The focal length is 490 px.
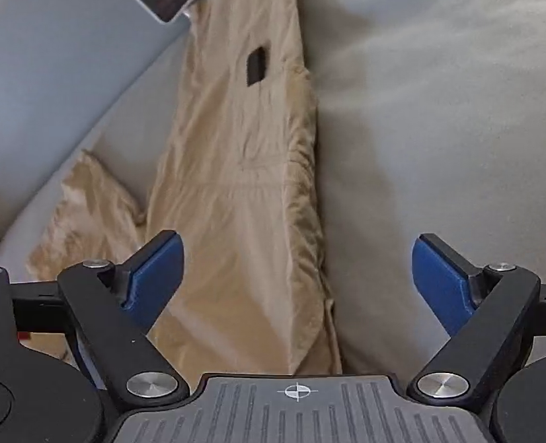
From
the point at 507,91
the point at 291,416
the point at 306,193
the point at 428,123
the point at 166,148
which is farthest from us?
the point at 166,148

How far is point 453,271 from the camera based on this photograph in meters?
0.103

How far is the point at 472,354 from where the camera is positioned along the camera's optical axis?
0.223 feet

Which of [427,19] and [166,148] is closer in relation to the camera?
[427,19]

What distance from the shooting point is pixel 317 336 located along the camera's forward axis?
26.3 cm

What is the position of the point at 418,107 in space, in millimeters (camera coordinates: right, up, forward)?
(74, 57, 239)

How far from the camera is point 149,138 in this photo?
60.9 centimetres

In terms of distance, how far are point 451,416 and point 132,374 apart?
0.043 meters

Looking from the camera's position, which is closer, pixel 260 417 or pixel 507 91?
pixel 260 417

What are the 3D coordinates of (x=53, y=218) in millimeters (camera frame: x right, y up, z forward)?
(-354, -6, 748)

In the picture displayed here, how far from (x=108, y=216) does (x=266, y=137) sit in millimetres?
293

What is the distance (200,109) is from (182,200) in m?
0.103

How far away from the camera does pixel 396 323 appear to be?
0.789 feet

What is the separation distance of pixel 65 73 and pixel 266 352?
604 millimetres

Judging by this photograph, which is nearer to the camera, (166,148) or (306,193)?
(306,193)

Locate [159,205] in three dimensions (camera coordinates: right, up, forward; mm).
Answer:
(-123, 15, 530)

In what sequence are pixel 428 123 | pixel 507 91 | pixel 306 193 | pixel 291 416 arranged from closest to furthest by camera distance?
pixel 291 416, pixel 507 91, pixel 428 123, pixel 306 193

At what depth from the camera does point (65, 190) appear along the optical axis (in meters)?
0.698

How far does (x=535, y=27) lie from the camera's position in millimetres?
198

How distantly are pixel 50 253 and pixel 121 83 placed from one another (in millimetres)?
291

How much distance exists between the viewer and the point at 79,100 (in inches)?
30.00

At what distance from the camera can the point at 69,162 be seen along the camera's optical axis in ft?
2.677

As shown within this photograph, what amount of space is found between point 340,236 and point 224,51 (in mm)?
306
